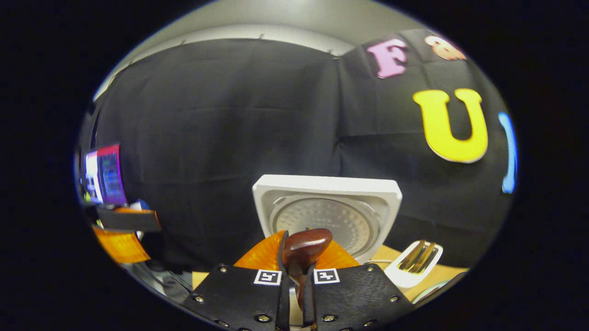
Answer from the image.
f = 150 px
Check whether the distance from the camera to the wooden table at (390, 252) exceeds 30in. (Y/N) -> N
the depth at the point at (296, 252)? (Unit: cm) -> 8.0cm or so.
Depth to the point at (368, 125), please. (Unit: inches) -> Somewhere near 21.7in.
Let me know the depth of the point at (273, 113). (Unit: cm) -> I'd say 77.9cm.
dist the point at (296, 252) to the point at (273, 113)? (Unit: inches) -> Around 32.4in.
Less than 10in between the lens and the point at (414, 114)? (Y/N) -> N
